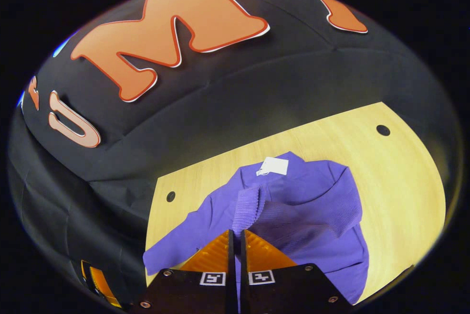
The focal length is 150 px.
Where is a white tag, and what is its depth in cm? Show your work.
Location: (273, 166)
Endpoints: (261, 166), (288, 165)
Size in the image = √((288 − 261)² + (166 − 165)²) = 27 px
True size ≈ 8.1 cm
Distance from the camera = focal length × true size ÷ size in the image = 150 × 8.1 ÷ 27 = 45.0 cm
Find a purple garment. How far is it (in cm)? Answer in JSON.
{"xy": [316, 237], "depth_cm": 24.2}
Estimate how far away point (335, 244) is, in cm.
23.0
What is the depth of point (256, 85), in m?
0.301
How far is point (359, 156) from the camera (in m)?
0.336
